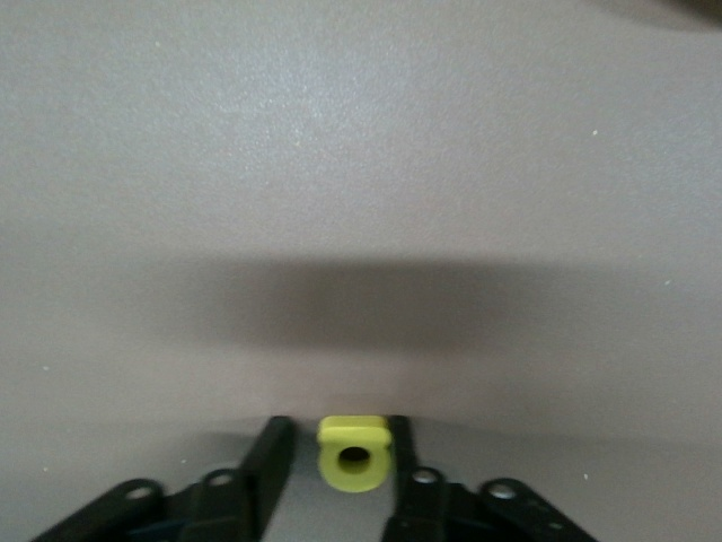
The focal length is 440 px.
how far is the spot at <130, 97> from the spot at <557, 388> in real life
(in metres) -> 0.171 metres
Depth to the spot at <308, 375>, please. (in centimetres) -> 15.1 centimetres
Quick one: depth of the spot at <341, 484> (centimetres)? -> 14.9 centimetres
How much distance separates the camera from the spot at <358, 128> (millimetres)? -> 138 millimetres
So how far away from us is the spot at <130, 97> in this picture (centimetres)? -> 13.5 centimetres
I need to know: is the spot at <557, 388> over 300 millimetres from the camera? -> no
